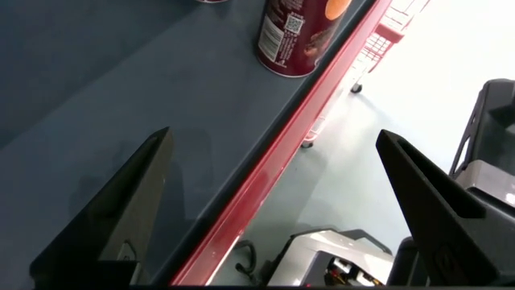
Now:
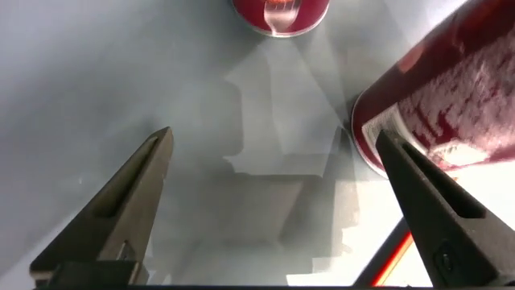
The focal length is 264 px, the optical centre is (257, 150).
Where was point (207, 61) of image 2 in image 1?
[164, 17]
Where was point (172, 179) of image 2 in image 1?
[147, 77]
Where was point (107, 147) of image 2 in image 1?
[99, 62]
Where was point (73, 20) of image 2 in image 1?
out of view
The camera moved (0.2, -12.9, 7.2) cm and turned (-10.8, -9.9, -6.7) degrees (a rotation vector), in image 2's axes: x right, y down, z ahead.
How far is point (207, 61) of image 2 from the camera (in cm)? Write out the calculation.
In image 1: (164, 17)
Lens distortion: small
With the camera's turn undone = (164, 17) rotated by (10.8, 9.9, 6.7) degrees = (225, -54)
Shift in y = -54 - 61 = -115 px
Pixels from centre = -54 - 150 = -204 px
Depth = (focal length · move down - pixels from centre · move ahead) / shift = (264 · (-12.9) - (-204) · 7.2) / (-115) = (-3405.6 - (-1468.8)) / (-115) = -1936.8 / (-115) = 16.8 cm
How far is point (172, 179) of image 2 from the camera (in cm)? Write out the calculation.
In image 1: (147, 77)
Lens distortion: small
With the camera's turn undone = (147, 77) rotated by (10.8, 9.9, 6.7) degrees = (203, 15)
Shift in y = 15 - 179 = -164 px
Pixels from centre = 15 - 150 = -135 px
Depth = (focal length · move down - pixels from centre · move ahead) / shift = (264 · (-12.9) - (-135) · 7.2) / (-164) = (-3405.6 - (-972)) / (-164) = -2433.6 / (-164) = 14.8 cm
